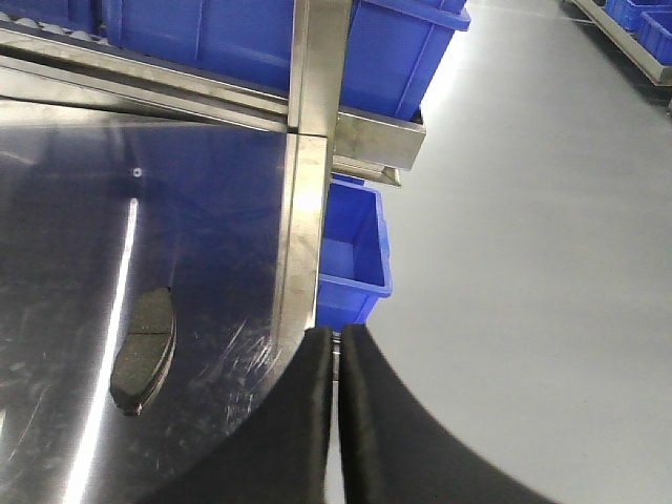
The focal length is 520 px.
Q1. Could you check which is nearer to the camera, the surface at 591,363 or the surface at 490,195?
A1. surface at 591,363

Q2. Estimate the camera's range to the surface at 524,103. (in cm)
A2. 268

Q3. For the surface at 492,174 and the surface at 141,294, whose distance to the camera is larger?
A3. surface at 492,174

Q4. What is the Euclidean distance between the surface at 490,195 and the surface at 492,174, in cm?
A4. 16

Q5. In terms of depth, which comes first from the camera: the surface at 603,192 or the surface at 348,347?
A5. surface at 348,347

